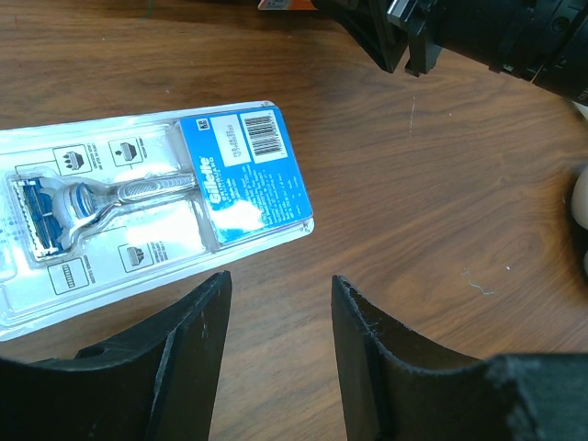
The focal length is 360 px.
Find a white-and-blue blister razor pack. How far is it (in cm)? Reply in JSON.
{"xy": [156, 202], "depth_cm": 21.5}
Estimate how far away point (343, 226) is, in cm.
28.6
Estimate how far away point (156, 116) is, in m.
0.23
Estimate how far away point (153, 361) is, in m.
0.07
